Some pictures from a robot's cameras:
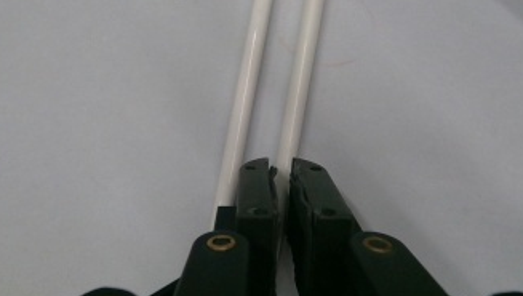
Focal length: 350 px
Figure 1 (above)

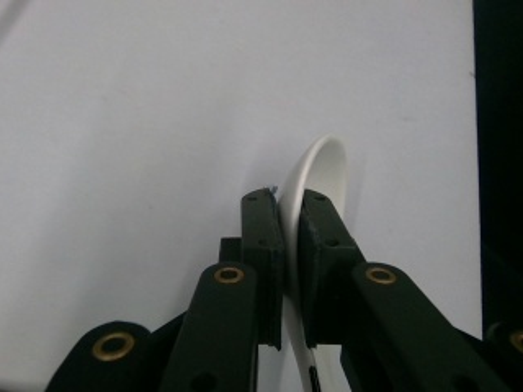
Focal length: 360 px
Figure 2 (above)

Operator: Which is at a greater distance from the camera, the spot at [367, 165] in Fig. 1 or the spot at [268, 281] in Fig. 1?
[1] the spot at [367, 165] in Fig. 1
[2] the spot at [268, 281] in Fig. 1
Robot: 1
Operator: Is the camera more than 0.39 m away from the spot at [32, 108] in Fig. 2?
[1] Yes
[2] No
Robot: 2
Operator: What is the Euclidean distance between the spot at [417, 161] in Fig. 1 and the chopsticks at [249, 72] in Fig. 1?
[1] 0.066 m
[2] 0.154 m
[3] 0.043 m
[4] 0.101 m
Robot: 1
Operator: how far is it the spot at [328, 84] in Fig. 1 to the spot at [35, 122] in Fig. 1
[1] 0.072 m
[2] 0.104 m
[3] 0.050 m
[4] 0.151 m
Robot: 2
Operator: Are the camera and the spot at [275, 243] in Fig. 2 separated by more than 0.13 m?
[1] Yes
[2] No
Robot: 2
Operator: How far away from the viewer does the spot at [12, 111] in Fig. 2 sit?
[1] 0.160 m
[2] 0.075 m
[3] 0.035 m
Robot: 1
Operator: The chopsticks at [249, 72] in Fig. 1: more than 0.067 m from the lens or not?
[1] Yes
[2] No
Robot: 1
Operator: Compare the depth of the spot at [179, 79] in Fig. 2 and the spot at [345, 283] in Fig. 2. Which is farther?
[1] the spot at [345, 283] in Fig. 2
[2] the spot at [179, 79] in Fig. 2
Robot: 2
